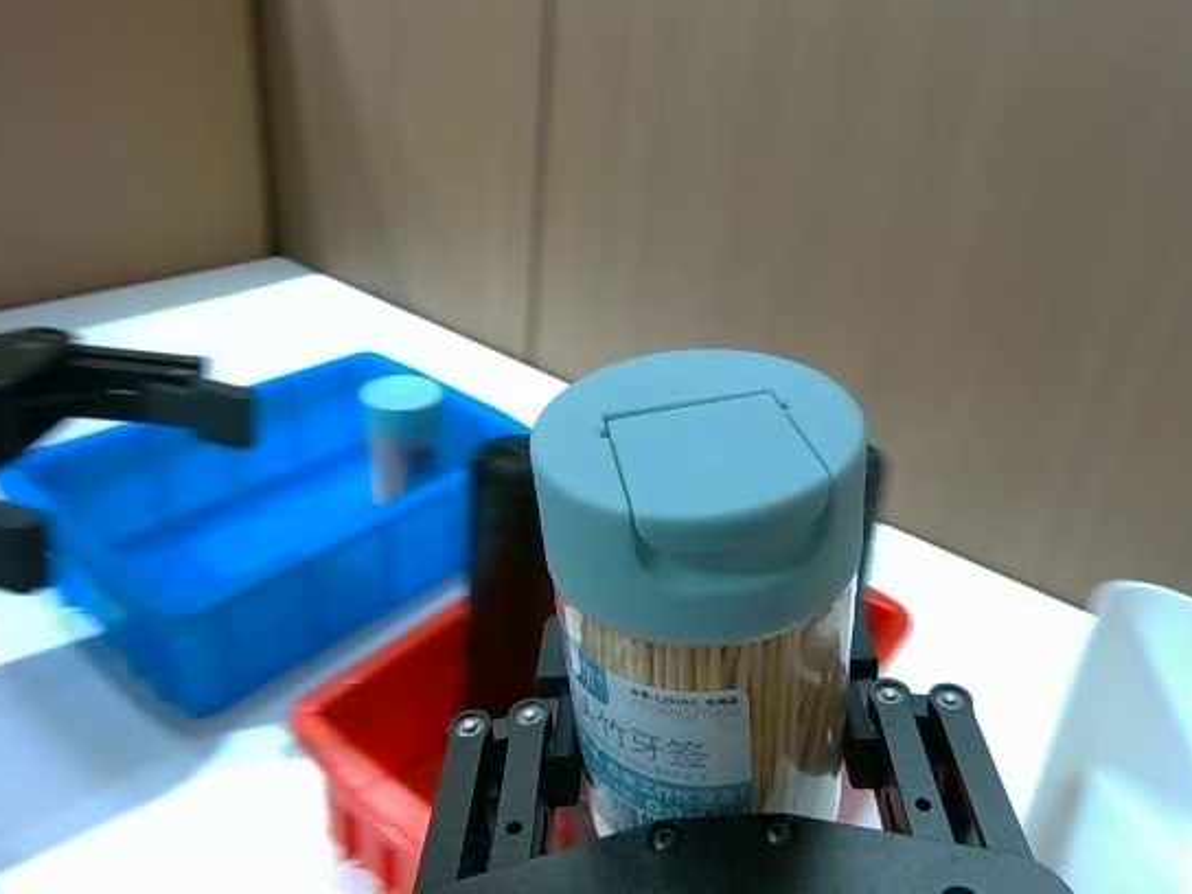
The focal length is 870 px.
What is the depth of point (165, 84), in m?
0.805
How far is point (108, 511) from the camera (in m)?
0.490
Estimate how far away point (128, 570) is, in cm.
39.5
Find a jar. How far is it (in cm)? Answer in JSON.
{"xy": [700, 472], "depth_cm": 11.0}
